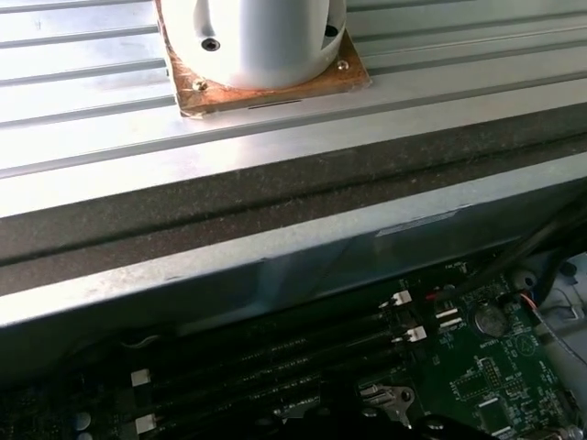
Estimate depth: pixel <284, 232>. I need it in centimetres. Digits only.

6.9

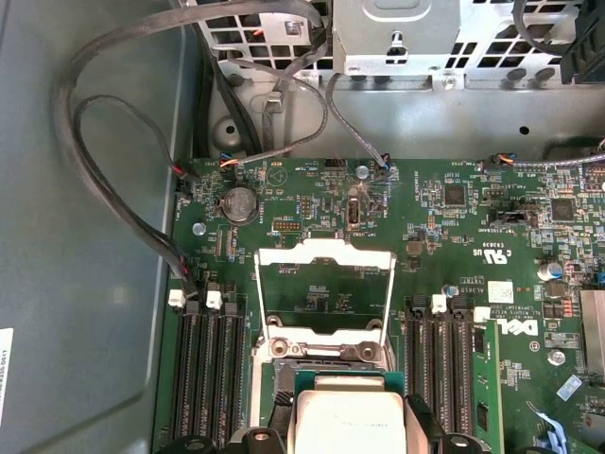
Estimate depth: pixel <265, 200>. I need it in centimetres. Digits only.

22.1

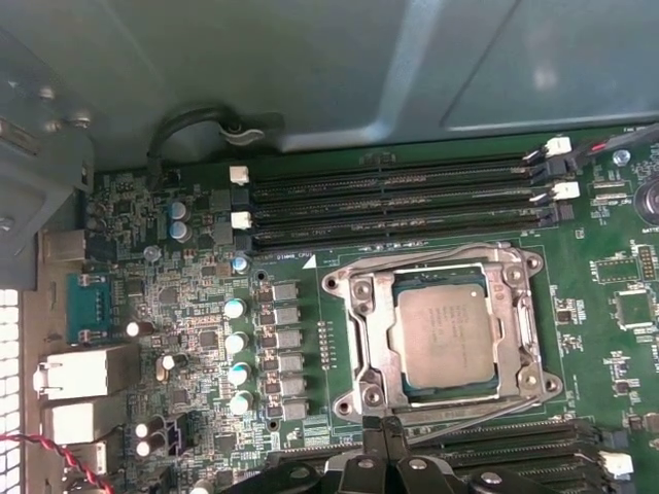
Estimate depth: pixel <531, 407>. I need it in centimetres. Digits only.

18.2

